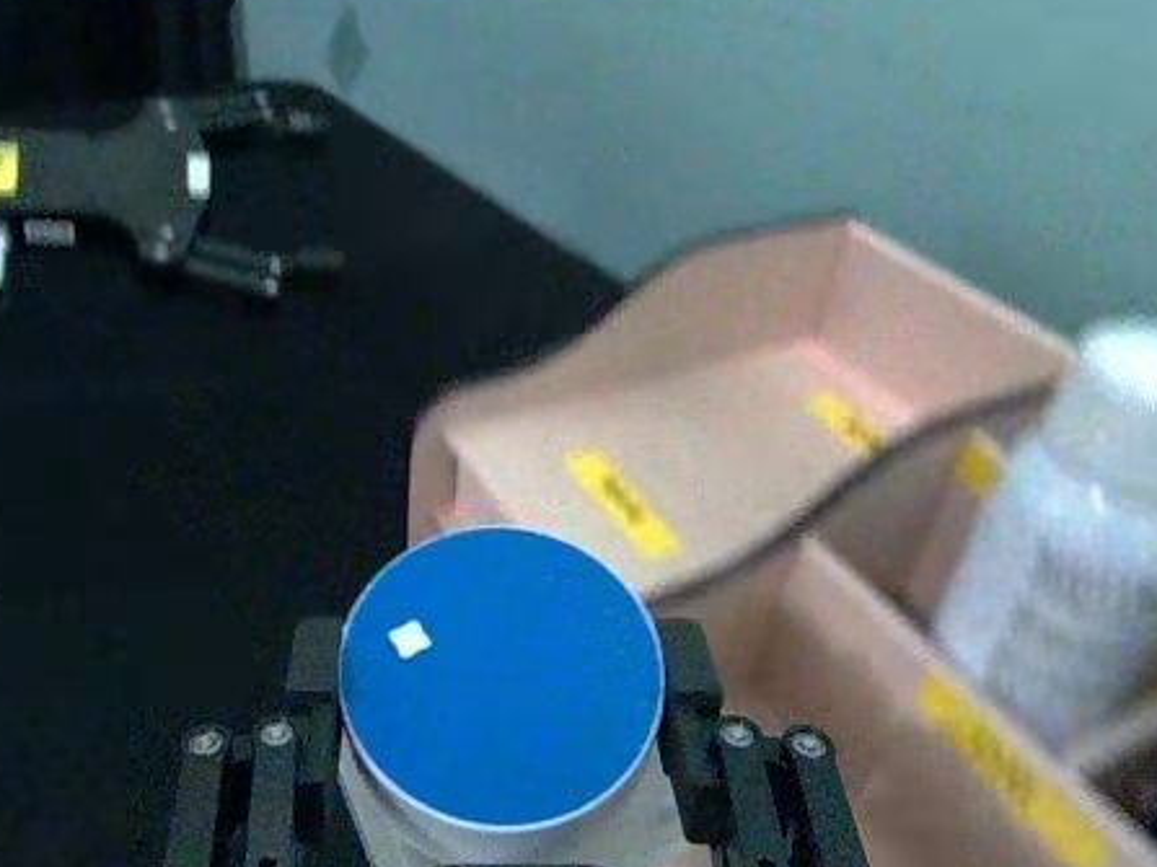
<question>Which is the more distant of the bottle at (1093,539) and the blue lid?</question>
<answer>The bottle.</answer>
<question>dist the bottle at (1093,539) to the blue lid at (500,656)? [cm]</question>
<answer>About 14.8cm.</answer>
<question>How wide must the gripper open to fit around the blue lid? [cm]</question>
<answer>About 4.5cm.</answer>
